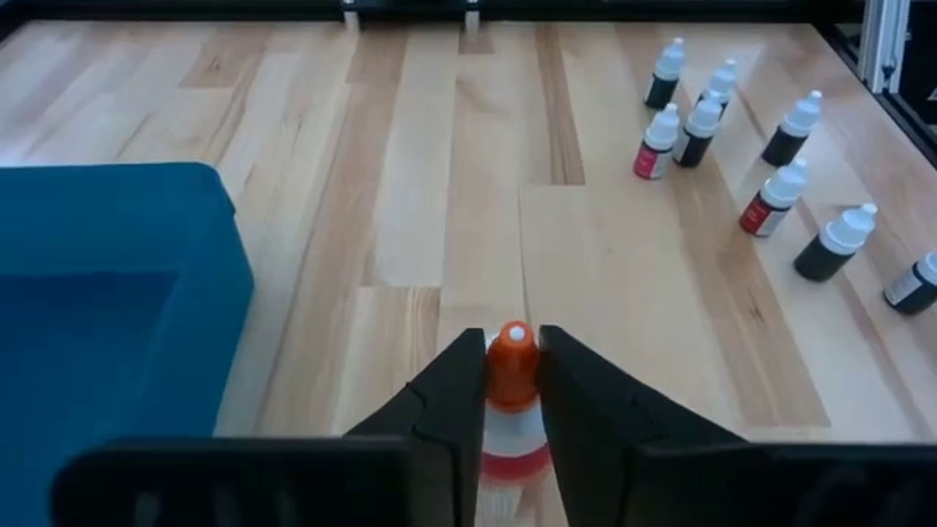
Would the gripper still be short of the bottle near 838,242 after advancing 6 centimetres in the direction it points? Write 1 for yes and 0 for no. 1
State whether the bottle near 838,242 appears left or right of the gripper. I'm going with right.
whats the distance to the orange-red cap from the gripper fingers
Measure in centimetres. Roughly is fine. It's 1 centimetre.
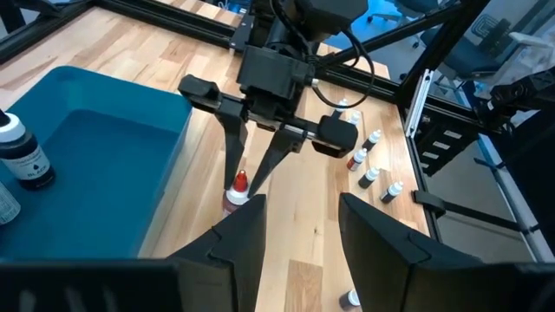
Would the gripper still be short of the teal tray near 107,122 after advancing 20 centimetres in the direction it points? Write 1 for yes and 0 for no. 1
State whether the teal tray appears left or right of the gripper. I'm going with left.
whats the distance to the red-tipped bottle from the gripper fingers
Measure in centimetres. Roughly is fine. It's 18 centimetres.
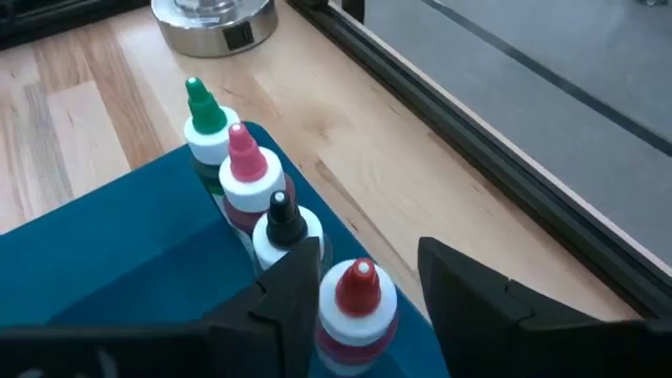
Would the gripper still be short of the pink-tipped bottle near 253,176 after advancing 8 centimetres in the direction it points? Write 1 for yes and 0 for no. 0
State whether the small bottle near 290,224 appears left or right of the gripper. I'm going with left.
